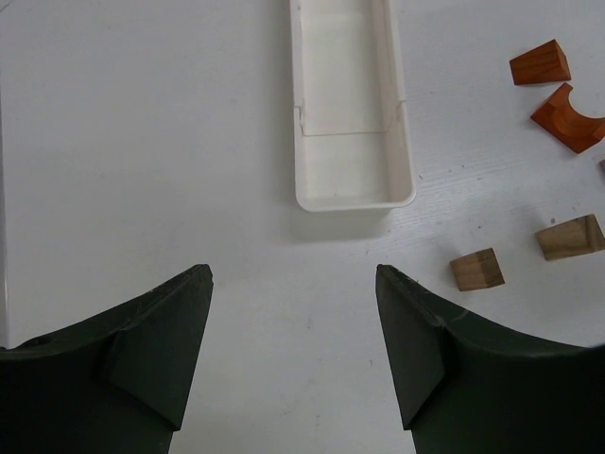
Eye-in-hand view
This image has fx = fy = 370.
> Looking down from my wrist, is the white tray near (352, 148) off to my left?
no
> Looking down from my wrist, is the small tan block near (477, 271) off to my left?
no
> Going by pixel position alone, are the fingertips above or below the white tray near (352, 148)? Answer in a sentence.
In the frame, the fingertips are below the white tray near (352, 148).
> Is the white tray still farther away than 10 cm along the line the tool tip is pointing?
yes
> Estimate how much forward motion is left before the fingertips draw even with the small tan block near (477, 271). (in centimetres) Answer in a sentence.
Along where the gripper points, the separation between its tips and the small tan block near (477, 271) is 7.9 cm.
